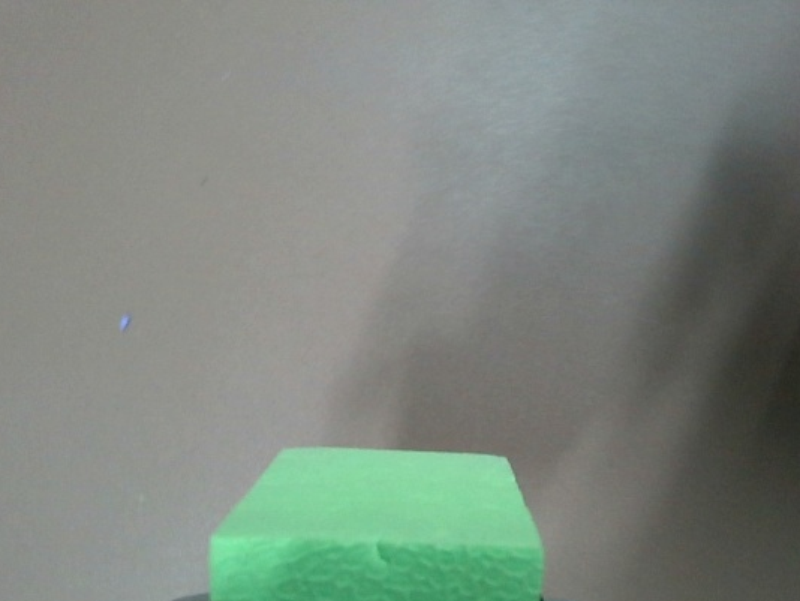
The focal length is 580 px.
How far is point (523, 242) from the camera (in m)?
0.23
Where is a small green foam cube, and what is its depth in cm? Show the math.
Location: (379, 573)
Edges: (211, 583), (541, 583)
Apparent span = 541 − 211 = 330 px
Physical span ≈ 5.8 cm
Distance from the camera = focal length × physical span ÷ apparent span = 580 × 5.8 ÷ 330 = 10.2 cm
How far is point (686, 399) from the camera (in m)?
0.23
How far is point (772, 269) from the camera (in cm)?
22.9
